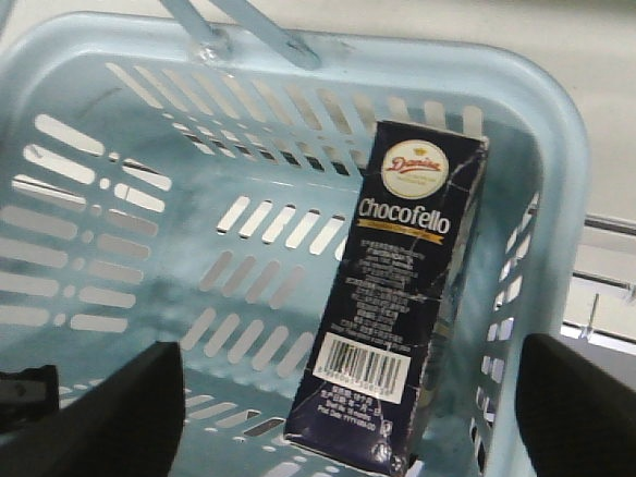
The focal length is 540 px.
**Is the tool tip left of the box at (398, 293)? Answer yes or no.**
Yes.

**remaining end effector advance to the box at (398, 293)? Round it.**
0.06m.

